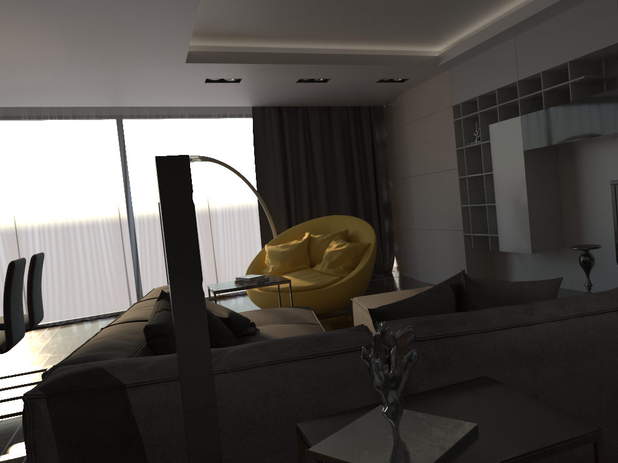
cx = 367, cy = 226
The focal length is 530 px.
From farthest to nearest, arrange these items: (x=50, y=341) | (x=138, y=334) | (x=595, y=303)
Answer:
(x=50, y=341)
(x=138, y=334)
(x=595, y=303)

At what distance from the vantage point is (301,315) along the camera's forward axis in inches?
139

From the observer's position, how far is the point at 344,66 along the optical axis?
17.5 ft

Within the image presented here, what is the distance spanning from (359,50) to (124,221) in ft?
12.0

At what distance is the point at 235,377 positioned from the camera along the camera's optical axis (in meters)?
1.59

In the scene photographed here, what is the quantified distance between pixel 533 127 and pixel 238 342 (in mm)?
3268

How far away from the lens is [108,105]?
6098 mm

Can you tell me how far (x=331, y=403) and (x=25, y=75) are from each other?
179 inches

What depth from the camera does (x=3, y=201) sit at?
607 centimetres

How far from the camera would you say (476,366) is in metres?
1.74

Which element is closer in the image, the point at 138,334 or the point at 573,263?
the point at 138,334

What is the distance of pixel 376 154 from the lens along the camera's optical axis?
25.8 feet

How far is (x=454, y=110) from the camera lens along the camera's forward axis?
5.92 meters

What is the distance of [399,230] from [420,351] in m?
6.10

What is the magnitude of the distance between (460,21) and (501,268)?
271 cm

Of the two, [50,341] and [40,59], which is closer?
[40,59]

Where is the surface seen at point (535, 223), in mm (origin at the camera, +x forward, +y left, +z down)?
(4952, -1569, -27)

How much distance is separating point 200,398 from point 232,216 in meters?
6.31

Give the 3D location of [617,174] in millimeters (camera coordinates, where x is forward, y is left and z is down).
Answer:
(4422, -2080, -431)

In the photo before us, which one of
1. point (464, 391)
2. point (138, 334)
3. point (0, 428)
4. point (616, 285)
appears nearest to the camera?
point (464, 391)

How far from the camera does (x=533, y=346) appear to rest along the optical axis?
179cm

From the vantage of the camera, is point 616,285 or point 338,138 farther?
point 338,138

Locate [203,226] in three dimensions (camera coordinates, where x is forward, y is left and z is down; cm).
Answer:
(711, 220, 0)
